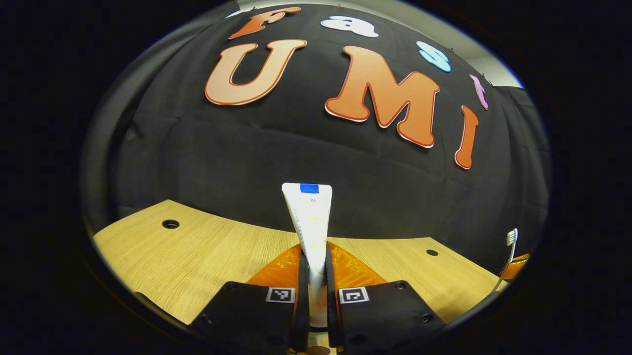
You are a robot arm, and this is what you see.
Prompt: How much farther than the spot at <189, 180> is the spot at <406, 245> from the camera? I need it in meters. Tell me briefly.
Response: The gap is 0.082 m.

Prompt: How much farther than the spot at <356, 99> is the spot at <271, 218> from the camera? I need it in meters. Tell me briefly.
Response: The gap is 0.076 m.

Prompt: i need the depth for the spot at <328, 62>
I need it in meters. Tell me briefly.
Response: Estimated at 0.333 m.

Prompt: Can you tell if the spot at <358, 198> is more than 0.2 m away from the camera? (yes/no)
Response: yes

